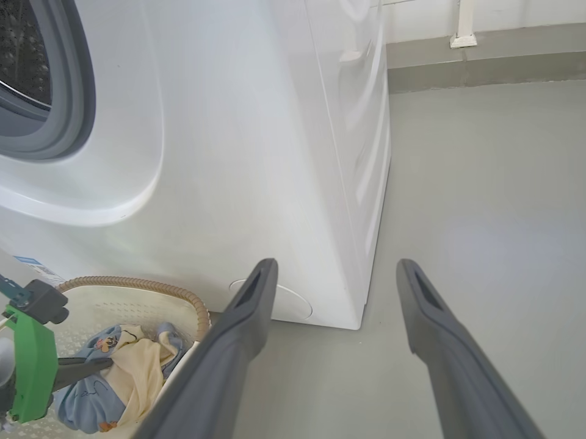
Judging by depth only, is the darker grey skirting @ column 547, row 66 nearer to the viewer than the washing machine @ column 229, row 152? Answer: No
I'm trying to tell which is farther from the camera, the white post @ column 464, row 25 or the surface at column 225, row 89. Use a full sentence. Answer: Seen from the camera, of the white post @ column 464, row 25 and the surface at column 225, row 89 the further one is the white post @ column 464, row 25.
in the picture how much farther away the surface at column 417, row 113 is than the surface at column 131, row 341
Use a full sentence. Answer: The difference in camera distance, the surface at column 417, row 113 minus the surface at column 131, row 341, is 0.331 m.
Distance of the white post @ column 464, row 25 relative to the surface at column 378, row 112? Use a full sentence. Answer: The straight-line distance between the surface at column 378, row 112 and the white post @ column 464, row 25 is 0.576 m.
